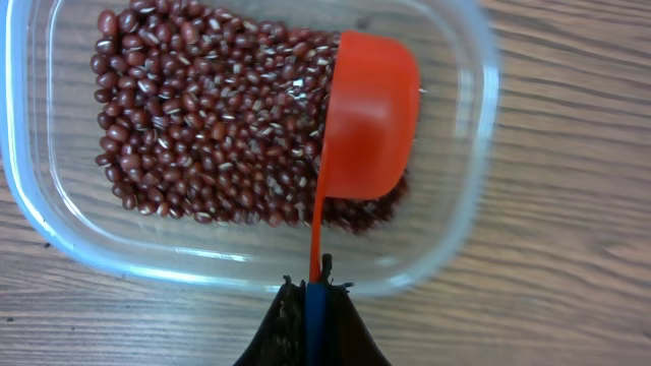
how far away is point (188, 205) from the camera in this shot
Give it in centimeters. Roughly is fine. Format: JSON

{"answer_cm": 15}

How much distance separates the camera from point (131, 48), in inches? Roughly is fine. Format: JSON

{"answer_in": 5}

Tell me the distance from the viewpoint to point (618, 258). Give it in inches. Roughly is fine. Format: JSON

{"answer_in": 8}

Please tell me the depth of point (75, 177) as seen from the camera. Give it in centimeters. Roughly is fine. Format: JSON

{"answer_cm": 18}

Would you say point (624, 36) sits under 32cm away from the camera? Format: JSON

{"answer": true}

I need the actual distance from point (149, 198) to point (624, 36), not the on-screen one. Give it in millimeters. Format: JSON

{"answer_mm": 265}

